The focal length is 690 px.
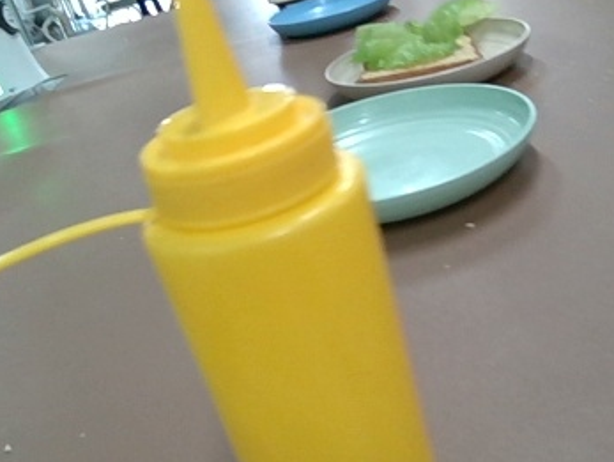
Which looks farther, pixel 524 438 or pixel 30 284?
pixel 30 284

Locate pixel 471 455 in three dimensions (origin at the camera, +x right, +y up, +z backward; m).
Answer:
(0.058, -0.080, -0.237)

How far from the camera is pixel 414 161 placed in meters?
0.464

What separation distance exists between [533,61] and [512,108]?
0.173 m

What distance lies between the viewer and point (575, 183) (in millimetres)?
390

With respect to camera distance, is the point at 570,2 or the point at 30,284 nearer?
the point at 30,284

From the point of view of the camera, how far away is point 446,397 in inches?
10.51

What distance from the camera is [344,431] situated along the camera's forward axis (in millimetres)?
143

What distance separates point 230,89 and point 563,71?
0.514 m

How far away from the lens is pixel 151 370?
0.345 metres

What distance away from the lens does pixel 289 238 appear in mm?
124

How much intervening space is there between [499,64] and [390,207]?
271 millimetres

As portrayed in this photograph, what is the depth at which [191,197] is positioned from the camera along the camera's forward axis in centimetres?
12.4

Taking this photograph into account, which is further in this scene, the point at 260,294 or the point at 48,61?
the point at 48,61

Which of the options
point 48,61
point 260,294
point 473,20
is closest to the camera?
point 260,294

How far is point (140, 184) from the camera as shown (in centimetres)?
60.0

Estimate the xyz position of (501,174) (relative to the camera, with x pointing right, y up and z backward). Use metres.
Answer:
(0.124, 0.036, -0.426)

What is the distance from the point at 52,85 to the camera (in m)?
1.186

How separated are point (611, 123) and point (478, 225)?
0.152 metres

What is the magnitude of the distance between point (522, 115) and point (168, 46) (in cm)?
90.6

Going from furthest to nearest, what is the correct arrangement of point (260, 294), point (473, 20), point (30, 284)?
point (473, 20)
point (30, 284)
point (260, 294)

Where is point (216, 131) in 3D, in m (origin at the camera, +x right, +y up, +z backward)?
(-0.016, 0.018, -0.125)

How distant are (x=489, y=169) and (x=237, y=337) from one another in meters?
0.285
